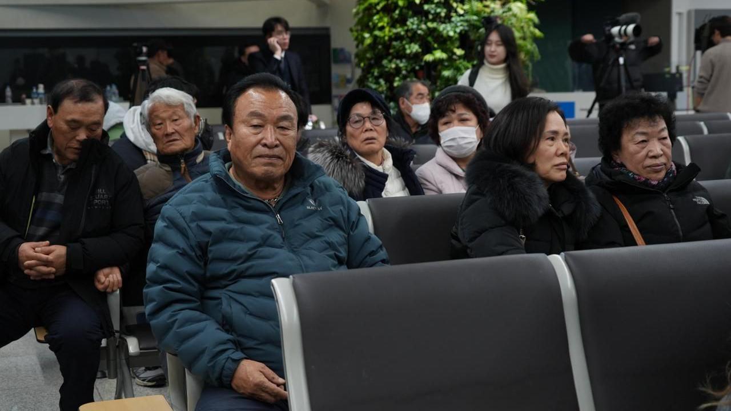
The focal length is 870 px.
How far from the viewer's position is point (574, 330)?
192cm

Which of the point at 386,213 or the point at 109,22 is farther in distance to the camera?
the point at 109,22

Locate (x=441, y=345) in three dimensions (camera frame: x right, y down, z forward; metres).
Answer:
(0.16, 0.30, 1.83)

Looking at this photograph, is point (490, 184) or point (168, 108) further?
point (168, 108)

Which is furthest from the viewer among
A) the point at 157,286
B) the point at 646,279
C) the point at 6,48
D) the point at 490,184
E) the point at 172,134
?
the point at 6,48

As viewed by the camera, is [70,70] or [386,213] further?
[70,70]

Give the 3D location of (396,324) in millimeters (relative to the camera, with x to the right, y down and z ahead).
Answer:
(64, 249, 1811)

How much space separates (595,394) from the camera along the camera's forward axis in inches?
75.1

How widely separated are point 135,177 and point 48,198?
34 centimetres

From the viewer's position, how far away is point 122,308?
3354mm

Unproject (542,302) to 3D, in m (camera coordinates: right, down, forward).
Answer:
(0.39, 0.21, 1.91)

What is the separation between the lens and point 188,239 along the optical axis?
2.34m

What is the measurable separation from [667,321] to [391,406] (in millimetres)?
653

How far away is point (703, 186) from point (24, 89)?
1036 cm

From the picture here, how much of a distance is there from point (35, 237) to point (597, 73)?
21.4 feet

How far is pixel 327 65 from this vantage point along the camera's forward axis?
13.1 m

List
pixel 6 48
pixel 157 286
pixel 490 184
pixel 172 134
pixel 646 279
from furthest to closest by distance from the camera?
pixel 6 48
pixel 172 134
pixel 490 184
pixel 157 286
pixel 646 279

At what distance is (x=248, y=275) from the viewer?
235 cm

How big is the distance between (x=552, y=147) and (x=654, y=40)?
6.07m

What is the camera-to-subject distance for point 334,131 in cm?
629

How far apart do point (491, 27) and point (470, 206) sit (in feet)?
13.0

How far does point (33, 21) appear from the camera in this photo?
11.5m

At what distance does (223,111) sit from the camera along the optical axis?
2.71 m
